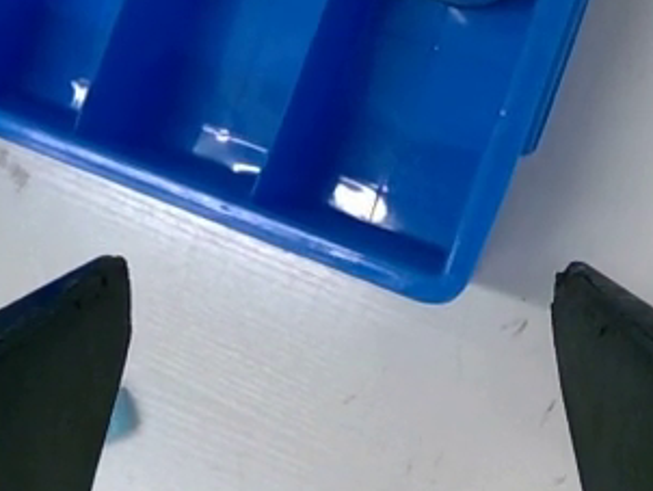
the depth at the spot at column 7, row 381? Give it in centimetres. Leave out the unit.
10.5
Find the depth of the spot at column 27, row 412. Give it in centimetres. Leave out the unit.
11.0
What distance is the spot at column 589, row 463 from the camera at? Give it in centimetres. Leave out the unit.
12.7
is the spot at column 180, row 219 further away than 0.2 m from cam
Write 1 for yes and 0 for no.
1
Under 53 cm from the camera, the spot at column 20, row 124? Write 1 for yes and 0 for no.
1
